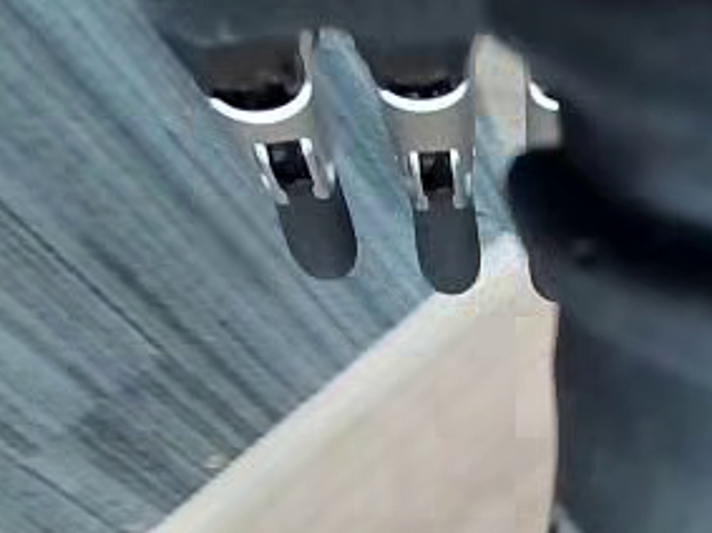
Q: What's the z-distance of the spot at (600, 408) from the camera? Use millimetres.
A: 49
Q: quick check: the spot at (416, 428) or the spot at (683, 74) closer to cam?
A: spot at (683, 74)
Q: which one is more distant the spot at (582, 519) or the spot at (96, 431)
A: spot at (96, 431)
